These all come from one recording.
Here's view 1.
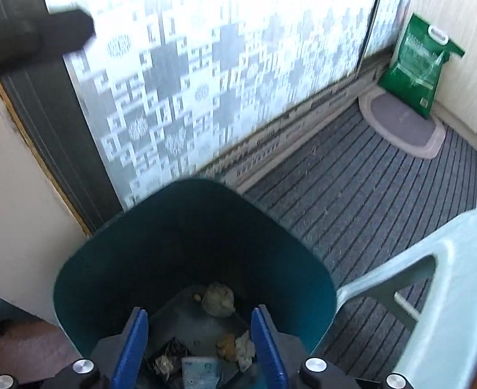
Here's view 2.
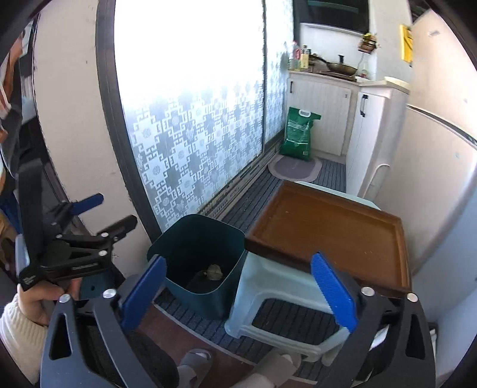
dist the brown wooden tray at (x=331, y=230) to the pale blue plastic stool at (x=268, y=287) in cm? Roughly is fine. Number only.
14
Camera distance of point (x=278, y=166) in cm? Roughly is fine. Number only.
133
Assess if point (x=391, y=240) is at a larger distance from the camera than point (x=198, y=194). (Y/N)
N
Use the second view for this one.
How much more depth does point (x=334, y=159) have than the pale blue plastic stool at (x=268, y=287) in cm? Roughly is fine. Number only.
115
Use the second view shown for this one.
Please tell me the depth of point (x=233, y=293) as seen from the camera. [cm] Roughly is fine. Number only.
45
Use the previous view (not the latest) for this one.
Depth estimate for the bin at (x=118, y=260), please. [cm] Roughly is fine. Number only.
29
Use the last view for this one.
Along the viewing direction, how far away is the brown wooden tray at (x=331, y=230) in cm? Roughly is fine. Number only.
28
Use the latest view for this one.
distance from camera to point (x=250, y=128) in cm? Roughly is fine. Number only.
96
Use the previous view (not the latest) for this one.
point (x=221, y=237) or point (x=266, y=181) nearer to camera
point (x=221, y=237)
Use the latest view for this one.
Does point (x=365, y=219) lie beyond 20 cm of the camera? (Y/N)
Y
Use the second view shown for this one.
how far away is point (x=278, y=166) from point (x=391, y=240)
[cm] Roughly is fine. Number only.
114
